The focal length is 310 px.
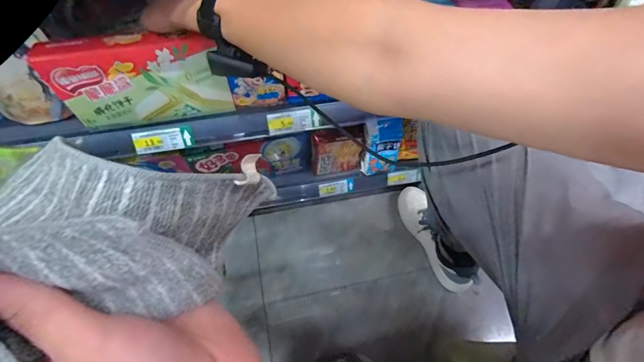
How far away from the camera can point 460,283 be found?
2.370ft

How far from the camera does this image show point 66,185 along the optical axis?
0.15 m

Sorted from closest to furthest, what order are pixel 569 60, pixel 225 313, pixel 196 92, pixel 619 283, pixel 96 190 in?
pixel 96 190 < pixel 569 60 < pixel 225 313 < pixel 619 283 < pixel 196 92

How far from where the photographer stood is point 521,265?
0.38 metres

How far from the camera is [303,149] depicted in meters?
0.70

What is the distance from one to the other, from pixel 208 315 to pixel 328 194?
613 millimetres

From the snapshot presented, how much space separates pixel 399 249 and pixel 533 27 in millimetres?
705

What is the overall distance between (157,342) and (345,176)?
2.161 ft

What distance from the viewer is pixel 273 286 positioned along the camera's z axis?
743 mm

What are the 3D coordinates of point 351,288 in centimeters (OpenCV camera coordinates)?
(7.5, 27.0, 77.4)

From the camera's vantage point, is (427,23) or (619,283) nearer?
(427,23)

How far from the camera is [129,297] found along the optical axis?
166mm

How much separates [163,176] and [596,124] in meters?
0.23

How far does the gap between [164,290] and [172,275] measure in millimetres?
10

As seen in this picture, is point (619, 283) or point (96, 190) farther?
point (619, 283)

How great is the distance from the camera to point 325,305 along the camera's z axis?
73.9cm

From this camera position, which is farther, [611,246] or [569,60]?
[611,246]

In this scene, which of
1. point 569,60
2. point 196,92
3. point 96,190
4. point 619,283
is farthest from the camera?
point 196,92

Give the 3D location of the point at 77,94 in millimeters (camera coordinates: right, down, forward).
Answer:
(-339, -121, 427)

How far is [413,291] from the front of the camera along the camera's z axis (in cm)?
77.2

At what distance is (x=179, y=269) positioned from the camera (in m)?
0.17

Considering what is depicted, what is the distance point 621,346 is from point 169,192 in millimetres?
431

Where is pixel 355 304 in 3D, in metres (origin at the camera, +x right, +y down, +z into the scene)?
(0.082, 0.301, 0.750)
